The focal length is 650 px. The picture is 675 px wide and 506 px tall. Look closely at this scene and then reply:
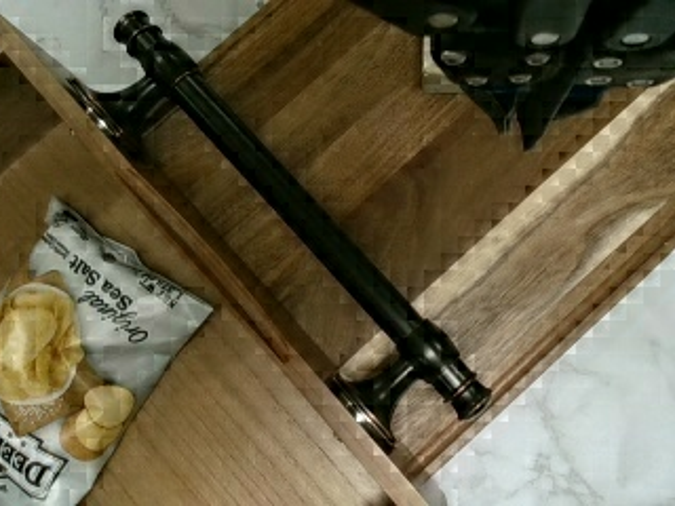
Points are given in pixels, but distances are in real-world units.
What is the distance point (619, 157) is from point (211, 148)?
27.3 centimetres

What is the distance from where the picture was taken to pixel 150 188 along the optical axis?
357mm

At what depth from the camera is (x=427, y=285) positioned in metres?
0.420

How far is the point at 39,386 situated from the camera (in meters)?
0.377

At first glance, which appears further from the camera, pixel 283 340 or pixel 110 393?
pixel 110 393

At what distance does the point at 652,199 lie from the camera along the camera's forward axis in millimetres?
412

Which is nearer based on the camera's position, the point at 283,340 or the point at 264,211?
the point at 283,340

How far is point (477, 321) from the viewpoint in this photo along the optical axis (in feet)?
1.358

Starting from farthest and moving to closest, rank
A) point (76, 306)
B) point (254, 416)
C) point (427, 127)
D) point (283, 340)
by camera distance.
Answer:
point (427, 127), point (254, 416), point (76, 306), point (283, 340)

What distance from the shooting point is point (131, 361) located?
1.269 ft

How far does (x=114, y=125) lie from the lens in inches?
14.73

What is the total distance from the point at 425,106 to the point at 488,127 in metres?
0.046

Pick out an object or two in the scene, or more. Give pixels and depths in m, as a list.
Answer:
- tray (589,232): 0.414 m
- chip bag (51,359): 0.378 m
- drawer (199,441): 0.407 m

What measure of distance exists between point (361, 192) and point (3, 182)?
9.16 inches

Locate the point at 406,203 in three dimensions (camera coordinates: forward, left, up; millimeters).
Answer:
(431, -46, 33)

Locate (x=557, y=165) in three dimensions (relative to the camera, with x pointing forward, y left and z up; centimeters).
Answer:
(42.3, -14.6, 5.8)

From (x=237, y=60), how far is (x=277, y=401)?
23.3 centimetres

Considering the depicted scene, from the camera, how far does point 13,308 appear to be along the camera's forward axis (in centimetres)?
38.5
